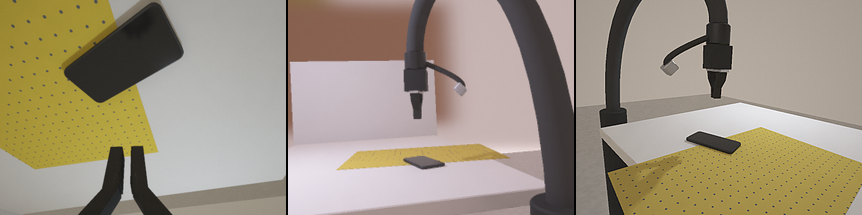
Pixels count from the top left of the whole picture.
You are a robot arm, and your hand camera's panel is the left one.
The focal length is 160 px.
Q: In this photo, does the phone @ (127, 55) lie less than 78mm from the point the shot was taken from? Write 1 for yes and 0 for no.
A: 0
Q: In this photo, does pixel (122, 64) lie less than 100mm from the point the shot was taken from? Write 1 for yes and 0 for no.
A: 0
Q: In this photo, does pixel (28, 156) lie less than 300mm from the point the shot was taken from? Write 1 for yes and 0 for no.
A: 0
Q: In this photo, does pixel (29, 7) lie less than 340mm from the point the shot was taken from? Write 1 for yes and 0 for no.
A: 1
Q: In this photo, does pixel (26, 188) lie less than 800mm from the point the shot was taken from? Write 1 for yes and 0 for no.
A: 1
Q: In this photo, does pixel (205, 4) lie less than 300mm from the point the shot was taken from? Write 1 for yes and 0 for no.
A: 1
